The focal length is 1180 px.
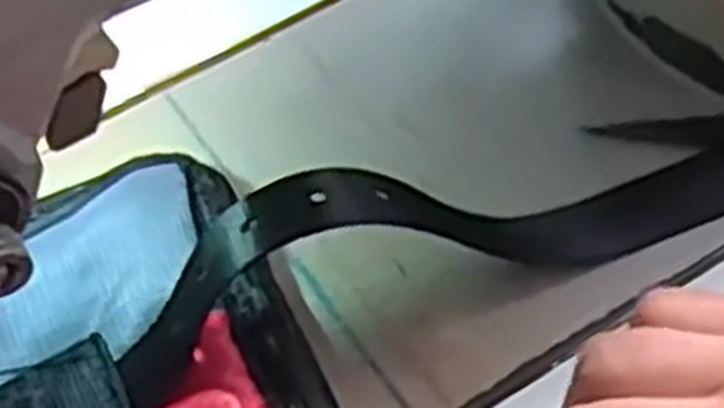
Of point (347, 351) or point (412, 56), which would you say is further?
point (412, 56)

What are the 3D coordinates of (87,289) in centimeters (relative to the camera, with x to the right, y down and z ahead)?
(-8.3, 2.6, 36.2)

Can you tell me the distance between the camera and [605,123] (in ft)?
1.305

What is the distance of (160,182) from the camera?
1.229 ft

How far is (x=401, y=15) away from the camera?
439 mm

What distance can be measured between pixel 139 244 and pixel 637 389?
6.69 inches

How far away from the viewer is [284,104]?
0.424m

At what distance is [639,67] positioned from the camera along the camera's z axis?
40.9 cm

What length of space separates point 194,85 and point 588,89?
0.142 m

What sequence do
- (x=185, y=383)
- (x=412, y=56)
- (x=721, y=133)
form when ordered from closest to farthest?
(x=185, y=383)
(x=721, y=133)
(x=412, y=56)

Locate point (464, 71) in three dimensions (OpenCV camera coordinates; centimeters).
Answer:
(3.7, -4.7, 42.0)

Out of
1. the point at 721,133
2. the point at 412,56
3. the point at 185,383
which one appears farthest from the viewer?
the point at 412,56

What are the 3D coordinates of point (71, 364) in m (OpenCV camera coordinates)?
(-0.087, 0.048, 0.356)

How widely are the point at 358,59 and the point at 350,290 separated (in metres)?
0.100

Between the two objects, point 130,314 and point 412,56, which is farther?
point 412,56

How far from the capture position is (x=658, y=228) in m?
0.358

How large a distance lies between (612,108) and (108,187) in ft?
0.556

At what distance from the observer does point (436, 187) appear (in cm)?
39.1

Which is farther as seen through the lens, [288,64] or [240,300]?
[288,64]

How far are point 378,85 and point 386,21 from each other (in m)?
0.030

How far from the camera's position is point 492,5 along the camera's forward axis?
0.438m

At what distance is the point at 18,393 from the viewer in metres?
0.351

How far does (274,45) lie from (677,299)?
0.677 feet
